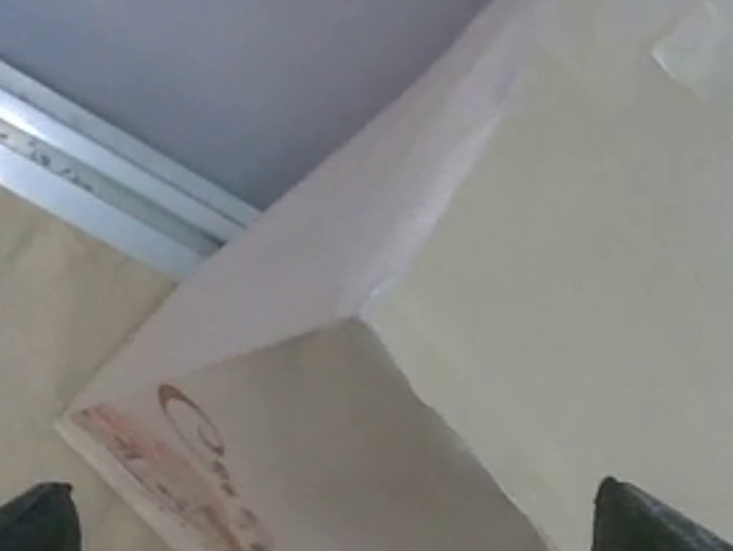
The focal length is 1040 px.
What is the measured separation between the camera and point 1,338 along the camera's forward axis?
36.5cm

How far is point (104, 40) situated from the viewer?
1.217ft

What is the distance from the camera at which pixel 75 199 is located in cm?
39.2

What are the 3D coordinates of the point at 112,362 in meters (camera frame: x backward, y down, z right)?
(-0.365, 0.031, -0.090)

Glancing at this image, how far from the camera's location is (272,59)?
341 millimetres

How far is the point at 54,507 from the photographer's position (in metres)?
0.132

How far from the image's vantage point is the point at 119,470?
360mm

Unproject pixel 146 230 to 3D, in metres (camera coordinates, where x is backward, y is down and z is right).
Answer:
(-0.398, -0.017, -0.084)

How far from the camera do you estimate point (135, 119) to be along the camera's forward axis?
0.411m

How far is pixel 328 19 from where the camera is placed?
0.310 m

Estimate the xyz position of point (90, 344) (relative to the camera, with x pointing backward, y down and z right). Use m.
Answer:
(-0.376, 0.025, -0.101)

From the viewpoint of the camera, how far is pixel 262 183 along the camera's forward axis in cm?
41.8
